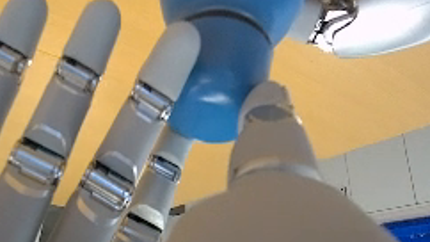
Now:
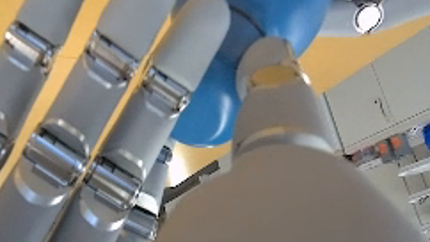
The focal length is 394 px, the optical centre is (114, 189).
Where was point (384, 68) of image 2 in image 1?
[355, 161]
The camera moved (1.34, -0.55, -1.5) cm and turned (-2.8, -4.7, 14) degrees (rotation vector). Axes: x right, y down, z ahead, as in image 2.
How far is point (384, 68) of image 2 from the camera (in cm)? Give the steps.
In image 1: (355, 161)
Lens distortion: small, but non-square pixels can throw off triangulation
Estimated depth: about 296.2 cm
